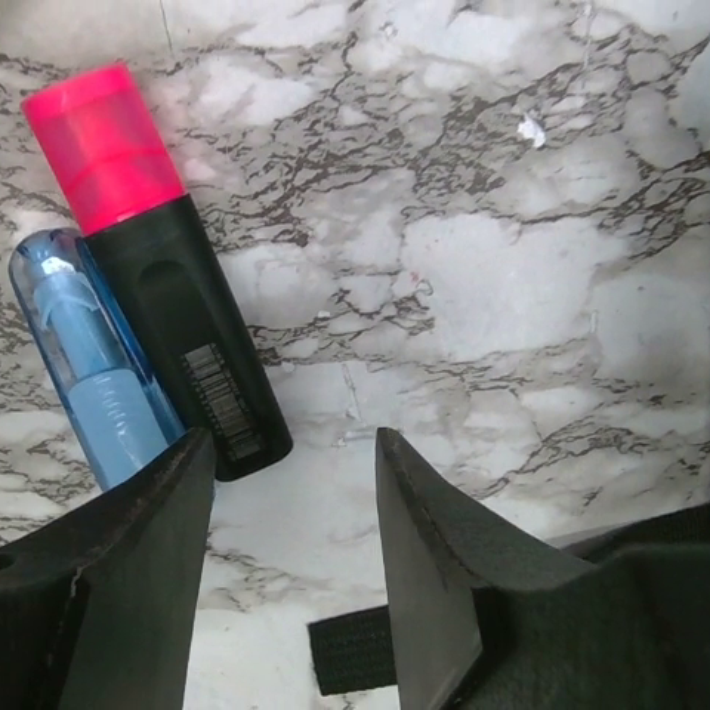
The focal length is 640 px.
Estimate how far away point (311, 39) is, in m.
0.158
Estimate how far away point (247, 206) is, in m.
0.167
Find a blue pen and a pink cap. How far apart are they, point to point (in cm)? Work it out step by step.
Blue pen: pixel (88, 355), depth ≈ 15.8 cm
Pink cap: pixel (110, 145), depth ≈ 14.3 cm
Gap across the image ≈ 4.8 cm
Depth gap = 15.8 - 14.3 = 1.5 cm
Distance = sqrt(gap across the image^2 + depth gap^2) = sqrt(4.8^2 + 1.5^2) = 5.0 cm
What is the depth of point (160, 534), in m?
0.100
